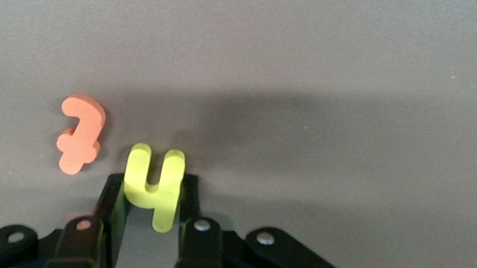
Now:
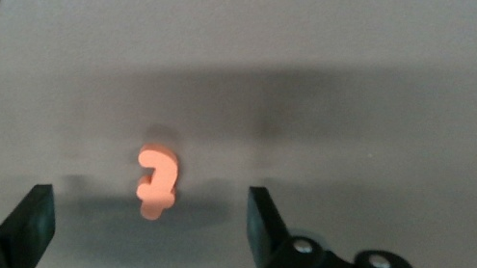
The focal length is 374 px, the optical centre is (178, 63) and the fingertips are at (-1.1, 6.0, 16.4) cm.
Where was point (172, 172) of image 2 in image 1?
[96, 124]
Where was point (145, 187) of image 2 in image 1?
[65, 138]
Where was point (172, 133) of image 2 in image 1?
[106, 88]
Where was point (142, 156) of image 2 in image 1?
[65, 103]
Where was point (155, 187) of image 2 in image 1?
[77, 139]
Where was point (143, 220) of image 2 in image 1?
[60, 173]
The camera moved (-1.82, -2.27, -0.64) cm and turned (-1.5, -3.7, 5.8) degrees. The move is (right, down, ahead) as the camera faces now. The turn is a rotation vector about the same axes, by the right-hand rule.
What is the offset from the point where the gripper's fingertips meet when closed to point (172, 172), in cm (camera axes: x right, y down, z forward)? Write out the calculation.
In image 1: (96, 124)
Lens distortion: small
With the camera's turn undone = (96, 124) rotated by (1.5, 3.7, -5.8) degrees = (127, 120)
Shift in y = 120 - 172 = -52 px
Pixels from centre = 120 - 63 = 57 px
Depth = (focal length * move down - pixels from centre * move ahead) / shift = (374 * (-2.27) - 57 * (-0.64)) / (-52) = (-848.98 - (-36.48)) / (-52) = -812.5 / (-52) = 15.6 cm
Right of the camera = (x - centre x) * depth / focal length = (172 - 178) * 15.6 / 374 = -0.3 cm
Down from the camera = (y - centre y) * depth / focal length = (172 - 63) * 15.6 / 374 = 4.5 cm
From the fingertips = (right, down, depth) - fingertips = (-0.3, 4.5, 15.6) - (-1.1, 6.0, 16.4) = (0.8, -1.5, -0.8) cm
Between the fingers? maybe
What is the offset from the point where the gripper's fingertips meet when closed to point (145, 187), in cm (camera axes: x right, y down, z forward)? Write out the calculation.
In image 1: (65, 138)
Lens distortion: small
With the camera's turn undone = (65, 138) rotated by (1.5, 3.7, -5.8) degrees = (99, 136)
Shift in y = 136 - 187 = -51 px
Pixels from centre = 136 - 63 = 73 px
Depth = (focal length * move down - pixels from centre * move ahead) / shift = (374 * (-2.27) - 73 * (-0.64)) / (-51) = (-848.98 - (-46.72)) / (-51) = -802.26 / (-51) = 15.7 cm
Right of the camera = (x - centre x) * depth / focal length = (145 - 178) * 15.7 / 374 = -1.4 cm
Down from the camera = (y - centre y) * depth / focal length = (187 - 63) * 15.7 / 374 = 5.2 cm
From the fingertips = (right, down, depth) - fingertips = (-1.4, 5.2, 15.7) - (-1.1, 6.0, 16.4) = (-0.3, -0.8, -0.7) cm
Between the fingers? yes
